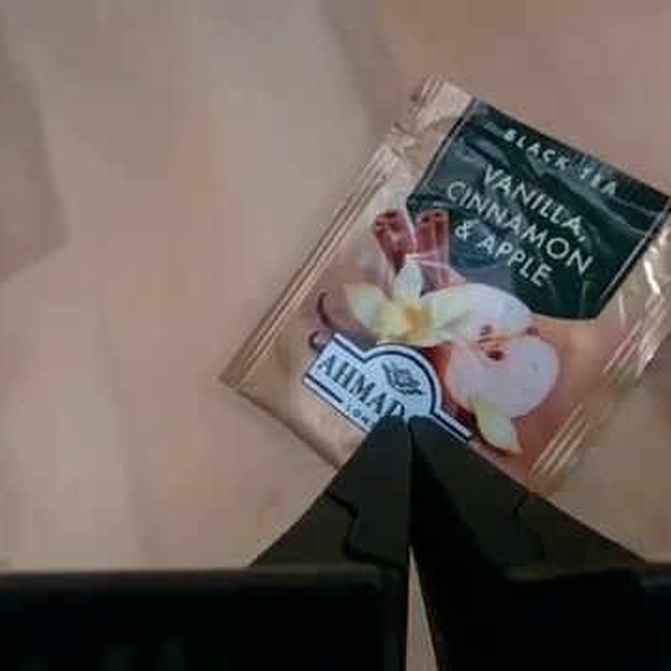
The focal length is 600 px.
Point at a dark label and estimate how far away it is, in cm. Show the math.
Pixel: (556, 220)
Endpoints: (432, 169), (630, 268)
Size in pixels = √((630 − 432)² + (268 − 169)²) = 221 px
Physical size ≈ 3.8 cm
Depth = focal length × physical size ÷ size in pixels = 600 × 3.8 ÷ 221 = 10.3 cm
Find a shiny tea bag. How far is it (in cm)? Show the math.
Pixel: (502, 278)
Endpoints: (338, 214), (614, 403)
Size in pixels = √((614 − 338)² + (403 − 214)²) = 335 px
Physical size ≈ 5.8 cm
Depth = focal length × physical size ÷ size in pixels = 600 × 5.8 ÷ 335 = 10.4 cm
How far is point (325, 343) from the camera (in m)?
0.109
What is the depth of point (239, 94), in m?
0.132
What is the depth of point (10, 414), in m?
0.134
